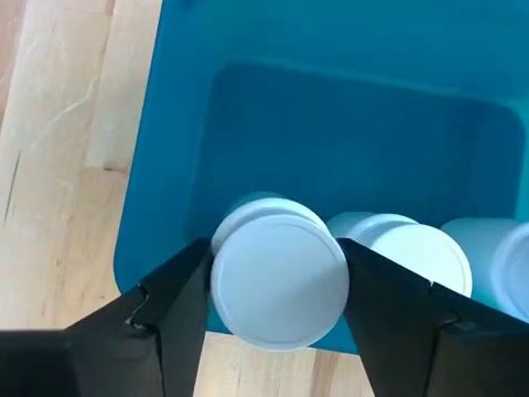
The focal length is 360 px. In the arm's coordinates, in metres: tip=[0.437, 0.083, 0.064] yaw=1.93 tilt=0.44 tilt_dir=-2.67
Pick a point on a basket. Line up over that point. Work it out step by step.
Basket: pixel (338, 131)
Going straight down, the gripper lands at: (282, 256)
Offset right in the picture ≈ 0.032 m
Offset up in the picture ≈ 0.057 m
Picture right, in the arm's axes = (cos(yaw), sin(yaw)) = (cos(1.93), sin(1.93)) = (-0.352, 0.936)
Picture up, in the arm's axes = (-sin(yaw), cos(yaw)) = (-0.936, -0.352)
Move = offset right × picture right + offset up × picture up = 0.032 × (-0.352, 0.936) + 0.057 × (-0.936, -0.352) = (-0.065, 0.010) m
Goal = tip + move = (0.437, 0.083) + (-0.065, 0.010) = (0.372, 0.093) m
Distance to move = √((-0.065)² + 0.010²) = 0.066 m
Lined up before moving (within 0.02 m)? 0.066 ≥ 0.02, so no
